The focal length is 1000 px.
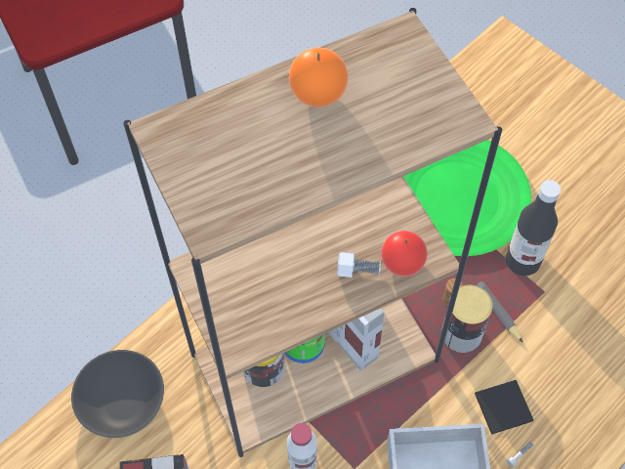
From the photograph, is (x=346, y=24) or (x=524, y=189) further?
(x=346, y=24)

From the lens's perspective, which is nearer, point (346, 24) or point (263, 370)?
point (263, 370)

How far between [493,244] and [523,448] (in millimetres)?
353

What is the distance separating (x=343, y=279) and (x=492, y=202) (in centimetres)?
52.6

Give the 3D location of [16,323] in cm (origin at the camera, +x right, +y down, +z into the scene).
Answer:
(-77.8, 23.5, 263.6)

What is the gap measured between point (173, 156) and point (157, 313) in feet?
2.183

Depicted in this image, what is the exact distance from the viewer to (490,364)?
1617 mm

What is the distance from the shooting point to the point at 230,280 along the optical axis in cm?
132.8

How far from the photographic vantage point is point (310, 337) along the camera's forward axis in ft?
4.228

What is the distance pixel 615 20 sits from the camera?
312.6cm

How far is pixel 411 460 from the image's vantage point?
5.048 ft

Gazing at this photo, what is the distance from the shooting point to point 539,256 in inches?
64.51

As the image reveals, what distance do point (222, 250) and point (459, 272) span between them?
450mm

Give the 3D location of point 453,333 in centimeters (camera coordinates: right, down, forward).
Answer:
(22.2, 15.6, 157.7)

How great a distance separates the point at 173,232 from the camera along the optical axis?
9.080ft

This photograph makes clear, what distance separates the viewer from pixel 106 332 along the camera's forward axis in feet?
8.601

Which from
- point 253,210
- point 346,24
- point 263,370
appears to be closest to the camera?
point 253,210
